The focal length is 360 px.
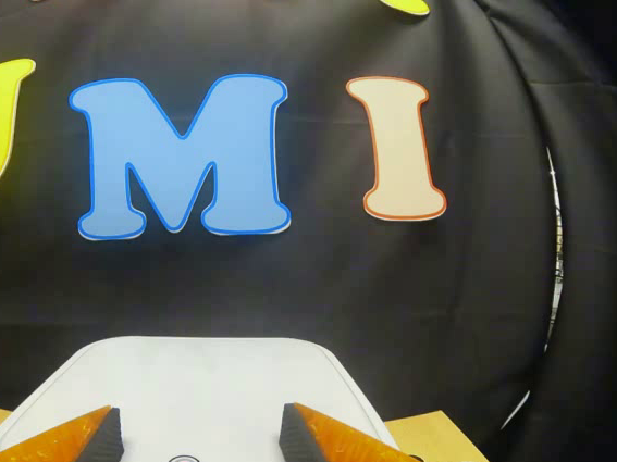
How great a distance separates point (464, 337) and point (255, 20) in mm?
741

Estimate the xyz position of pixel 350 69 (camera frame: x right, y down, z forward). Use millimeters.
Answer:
(93, -316, 545)

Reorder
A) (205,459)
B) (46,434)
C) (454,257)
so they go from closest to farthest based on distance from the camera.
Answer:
(46,434) → (205,459) → (454,257)

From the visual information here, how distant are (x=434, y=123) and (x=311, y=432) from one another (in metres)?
0.611

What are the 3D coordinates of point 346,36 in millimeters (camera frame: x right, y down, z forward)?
(99, -401, 546)

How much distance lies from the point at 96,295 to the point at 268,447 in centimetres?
42.6

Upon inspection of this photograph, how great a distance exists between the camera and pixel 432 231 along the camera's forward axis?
583 mm

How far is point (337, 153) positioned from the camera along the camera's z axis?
21.12 inches

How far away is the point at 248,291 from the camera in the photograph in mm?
503

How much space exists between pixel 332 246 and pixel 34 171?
1.578ft

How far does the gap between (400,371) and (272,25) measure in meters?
0.717

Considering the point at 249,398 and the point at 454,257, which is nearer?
the point at 249,398

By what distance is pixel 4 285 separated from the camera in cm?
38.6

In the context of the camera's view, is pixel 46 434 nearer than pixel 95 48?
Yes

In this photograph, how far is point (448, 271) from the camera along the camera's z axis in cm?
59.3

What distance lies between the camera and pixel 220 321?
491 millimetres

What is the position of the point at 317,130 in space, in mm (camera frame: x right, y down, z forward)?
(21, -176, 527)

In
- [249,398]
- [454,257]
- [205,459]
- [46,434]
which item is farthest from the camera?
[454,257]

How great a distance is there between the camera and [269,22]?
507 millimetres

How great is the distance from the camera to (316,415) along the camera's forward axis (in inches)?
5.33

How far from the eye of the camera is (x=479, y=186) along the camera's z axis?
607mm

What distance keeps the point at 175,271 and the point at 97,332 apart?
170 mm
